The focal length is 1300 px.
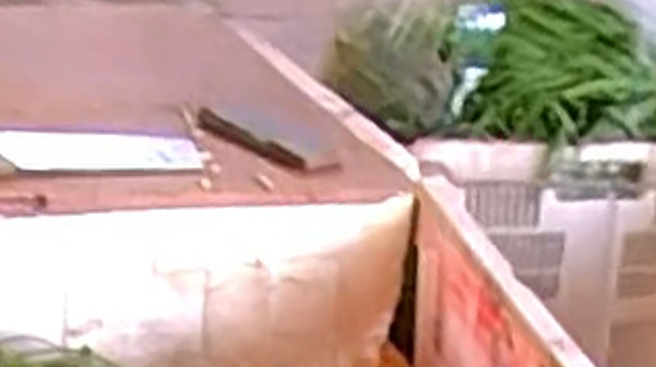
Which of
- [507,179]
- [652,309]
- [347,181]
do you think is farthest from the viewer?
[652,309]

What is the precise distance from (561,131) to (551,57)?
90 millimetres

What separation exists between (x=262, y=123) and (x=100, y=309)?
0.261m

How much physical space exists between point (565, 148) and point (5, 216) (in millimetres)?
617

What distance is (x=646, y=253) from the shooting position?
4.915ft

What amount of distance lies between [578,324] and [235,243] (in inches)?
21.87

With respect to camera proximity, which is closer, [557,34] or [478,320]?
[478,320]

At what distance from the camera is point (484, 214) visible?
56.76 inches

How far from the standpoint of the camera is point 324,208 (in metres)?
1.139

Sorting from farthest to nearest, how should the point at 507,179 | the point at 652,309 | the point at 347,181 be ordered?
the point at 652,309, the point at 507,179, the point at 347,181

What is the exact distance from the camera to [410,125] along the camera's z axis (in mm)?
1439

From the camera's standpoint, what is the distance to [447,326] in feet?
4.244

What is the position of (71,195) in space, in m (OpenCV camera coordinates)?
(-0.212, 0.010, 1.070)

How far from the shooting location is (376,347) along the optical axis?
1316mm

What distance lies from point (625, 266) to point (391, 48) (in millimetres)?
360

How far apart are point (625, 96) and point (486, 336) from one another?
35.0 cm

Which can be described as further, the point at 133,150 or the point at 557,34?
the point at 557,34

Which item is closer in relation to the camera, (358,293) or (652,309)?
(358,293)

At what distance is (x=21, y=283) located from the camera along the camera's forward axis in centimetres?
115.4

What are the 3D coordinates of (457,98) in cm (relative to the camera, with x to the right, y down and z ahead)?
(14.2, -9.3, 143.7)

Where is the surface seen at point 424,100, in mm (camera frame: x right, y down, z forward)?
(109, -94, 1488)

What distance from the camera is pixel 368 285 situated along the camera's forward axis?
4.096ft

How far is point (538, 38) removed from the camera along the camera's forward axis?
56.71 inches
